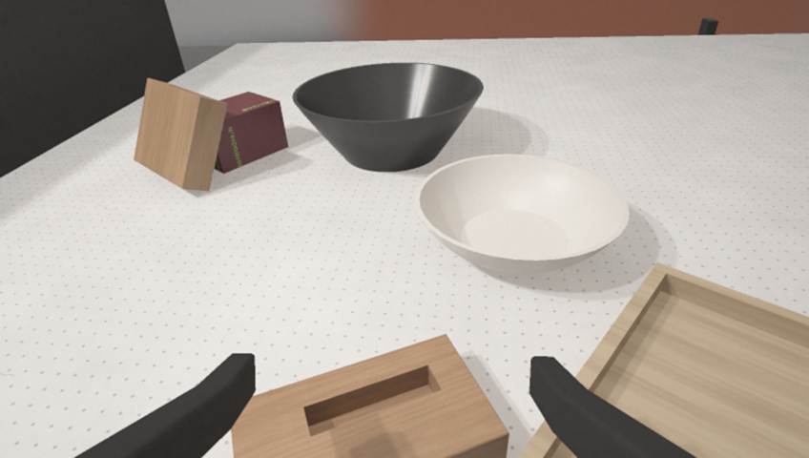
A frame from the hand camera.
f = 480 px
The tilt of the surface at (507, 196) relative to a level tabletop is 39 deg.
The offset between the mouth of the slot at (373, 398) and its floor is 0.5 in.
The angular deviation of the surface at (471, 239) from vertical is 90 deg.
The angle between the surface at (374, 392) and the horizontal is 90 deg.
